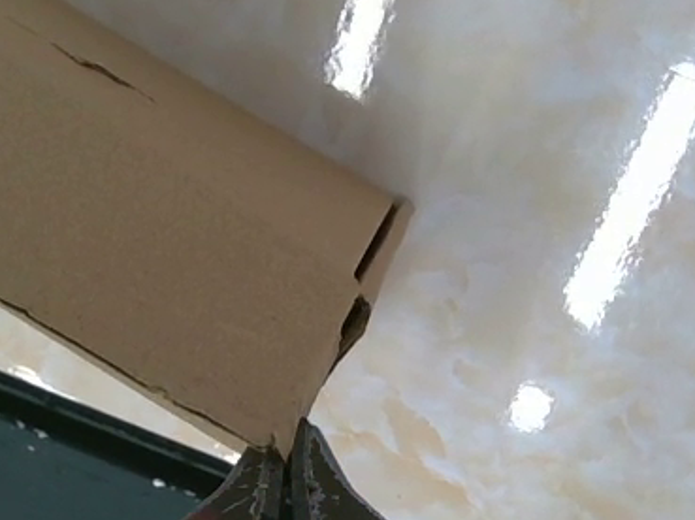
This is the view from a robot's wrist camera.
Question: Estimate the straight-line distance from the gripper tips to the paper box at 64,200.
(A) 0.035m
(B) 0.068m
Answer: B

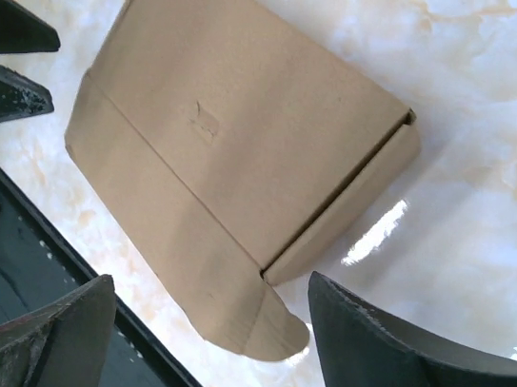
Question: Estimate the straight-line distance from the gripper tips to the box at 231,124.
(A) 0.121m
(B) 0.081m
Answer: B

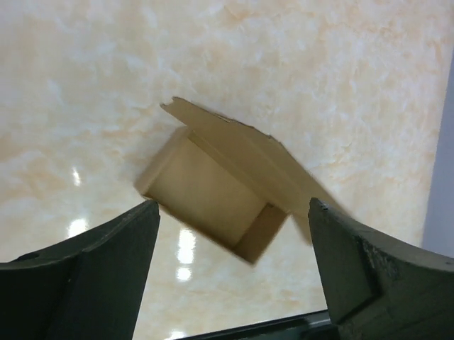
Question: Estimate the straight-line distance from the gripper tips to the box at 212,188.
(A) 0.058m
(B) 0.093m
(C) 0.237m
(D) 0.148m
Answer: C

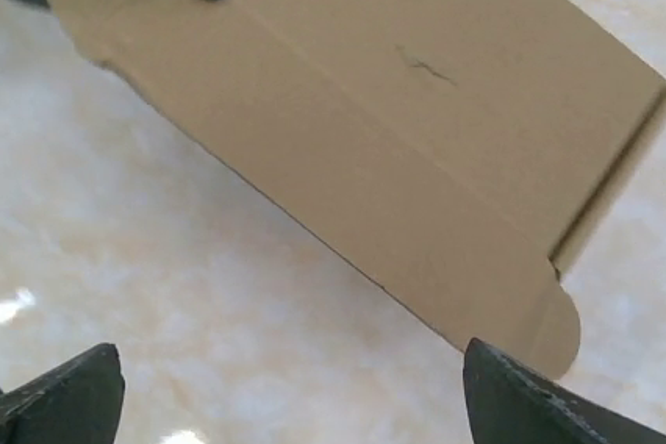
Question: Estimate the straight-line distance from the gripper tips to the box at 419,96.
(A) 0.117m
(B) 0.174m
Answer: A

